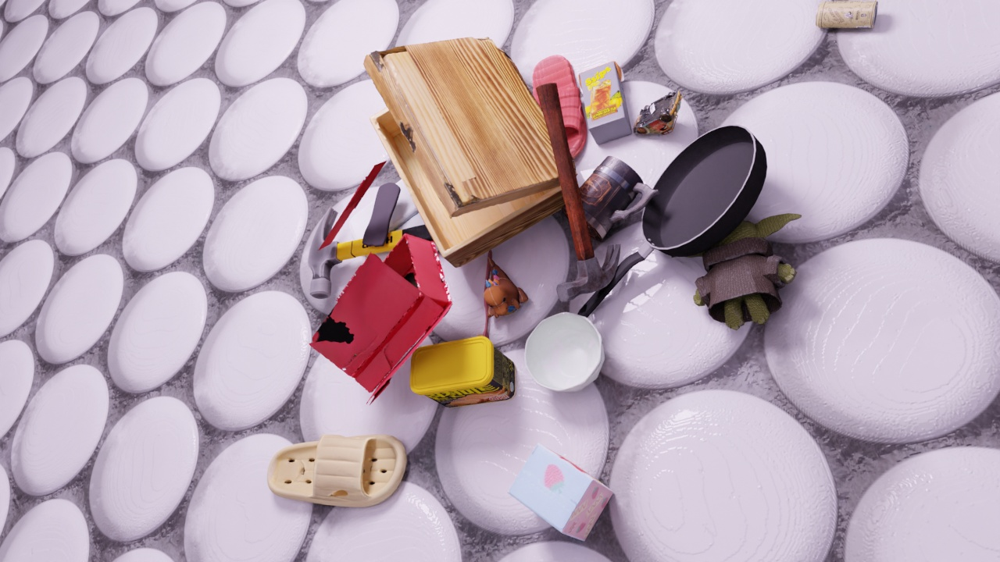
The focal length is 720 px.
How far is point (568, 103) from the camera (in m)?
1.21
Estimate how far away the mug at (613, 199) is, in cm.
109.4
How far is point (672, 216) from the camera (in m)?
1.01
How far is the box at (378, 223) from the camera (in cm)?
129.1
